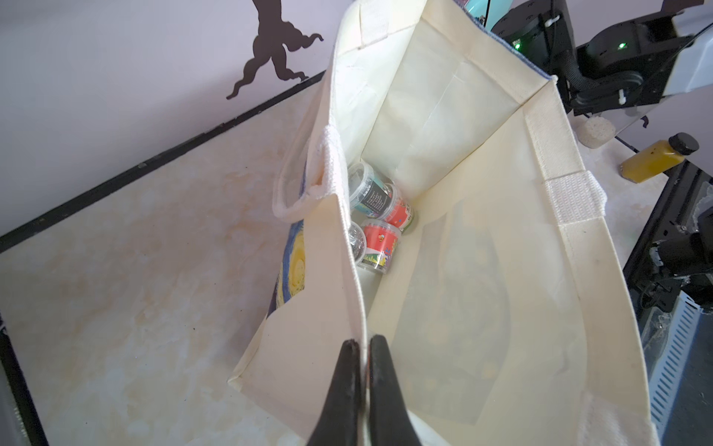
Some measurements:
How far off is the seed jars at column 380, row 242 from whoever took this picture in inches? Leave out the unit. 14.4
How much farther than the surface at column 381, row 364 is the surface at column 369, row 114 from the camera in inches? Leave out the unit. 8.9
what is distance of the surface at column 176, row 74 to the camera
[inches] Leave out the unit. 16.3
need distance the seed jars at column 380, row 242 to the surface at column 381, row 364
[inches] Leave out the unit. 11.3
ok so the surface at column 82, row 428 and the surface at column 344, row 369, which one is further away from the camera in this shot surface at column 82, row 428
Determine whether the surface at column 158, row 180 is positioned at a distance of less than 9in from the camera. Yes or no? No
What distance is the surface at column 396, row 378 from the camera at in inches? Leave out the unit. 2.9
